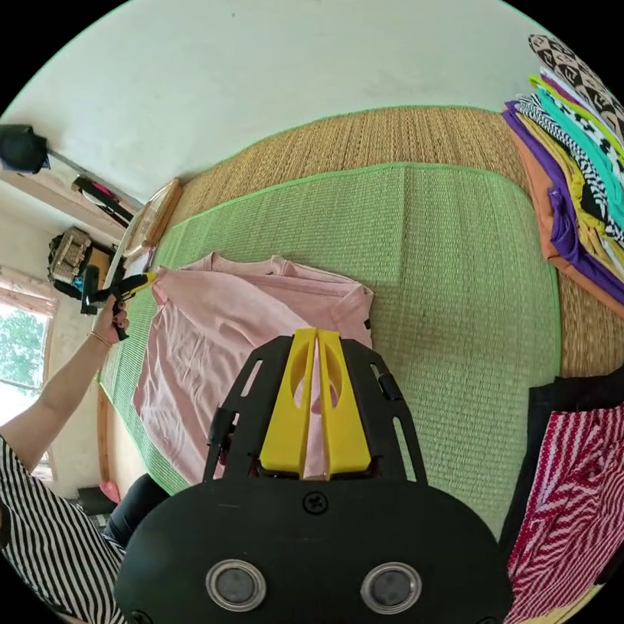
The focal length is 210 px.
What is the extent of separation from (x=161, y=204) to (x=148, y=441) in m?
0.826

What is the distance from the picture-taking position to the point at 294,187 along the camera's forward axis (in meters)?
0.394

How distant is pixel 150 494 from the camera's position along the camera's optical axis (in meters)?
0.283

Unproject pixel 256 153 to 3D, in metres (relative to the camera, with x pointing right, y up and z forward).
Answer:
(-0.159, 0.464, 0.526)

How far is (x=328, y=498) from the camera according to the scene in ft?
0.132

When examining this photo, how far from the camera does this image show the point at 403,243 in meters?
0.254

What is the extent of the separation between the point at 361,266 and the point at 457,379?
17.8 centimetres

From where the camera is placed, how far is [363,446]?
59 millimetres

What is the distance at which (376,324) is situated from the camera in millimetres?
239

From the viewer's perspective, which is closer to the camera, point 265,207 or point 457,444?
point 457,444

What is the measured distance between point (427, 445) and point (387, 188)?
34.7 cm

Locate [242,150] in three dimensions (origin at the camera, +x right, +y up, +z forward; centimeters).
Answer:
(-22.9, 54.1, 58.7)

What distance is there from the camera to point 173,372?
0.387 metres

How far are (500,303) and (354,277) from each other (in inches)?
7.11

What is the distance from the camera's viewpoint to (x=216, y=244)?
45.9cm

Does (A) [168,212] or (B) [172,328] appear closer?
(B) [172,328]

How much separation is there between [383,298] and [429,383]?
0.109m

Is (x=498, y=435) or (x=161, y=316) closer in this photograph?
(x=498, y=435)

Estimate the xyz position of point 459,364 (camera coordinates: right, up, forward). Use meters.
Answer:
(0.152, -0.050, 0.185)

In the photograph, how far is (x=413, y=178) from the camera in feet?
0.915

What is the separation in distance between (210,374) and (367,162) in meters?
0.464

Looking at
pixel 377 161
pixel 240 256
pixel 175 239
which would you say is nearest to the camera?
pixel 377 161

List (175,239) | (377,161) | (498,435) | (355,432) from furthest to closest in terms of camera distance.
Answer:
(175,239) → (377,161) → (498,435) → (355,432)
